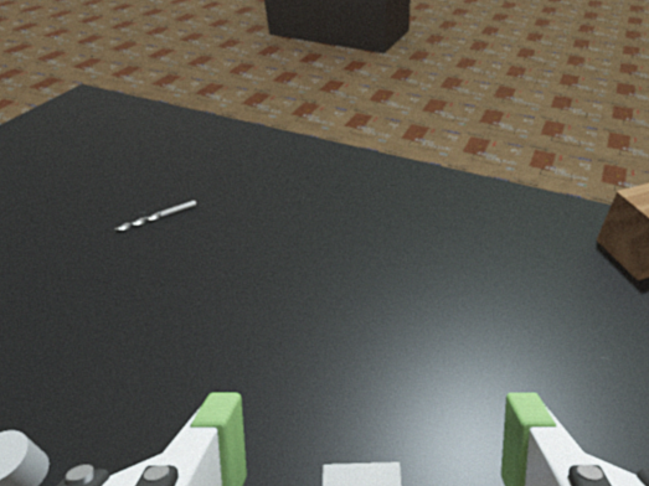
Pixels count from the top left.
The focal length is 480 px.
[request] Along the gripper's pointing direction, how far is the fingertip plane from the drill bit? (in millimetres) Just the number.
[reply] 209
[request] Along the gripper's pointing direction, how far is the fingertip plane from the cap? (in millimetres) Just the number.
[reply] 49
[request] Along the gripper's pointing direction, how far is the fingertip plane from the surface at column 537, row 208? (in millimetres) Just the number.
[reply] 218
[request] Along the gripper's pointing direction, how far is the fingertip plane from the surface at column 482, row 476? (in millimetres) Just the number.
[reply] 60
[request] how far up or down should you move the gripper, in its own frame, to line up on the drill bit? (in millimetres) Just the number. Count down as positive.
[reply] -33
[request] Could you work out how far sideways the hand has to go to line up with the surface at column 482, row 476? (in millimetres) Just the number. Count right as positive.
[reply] 46
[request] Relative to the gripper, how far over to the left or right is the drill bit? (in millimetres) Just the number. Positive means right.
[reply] -146
